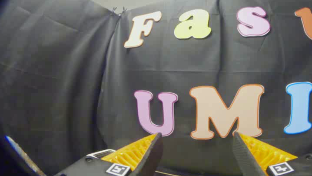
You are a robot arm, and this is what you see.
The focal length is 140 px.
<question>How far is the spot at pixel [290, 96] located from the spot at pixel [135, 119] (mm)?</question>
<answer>They're about 873 mm apart.</answer>
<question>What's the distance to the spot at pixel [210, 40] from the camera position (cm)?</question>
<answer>Approximately 68.8 cm.</answer>
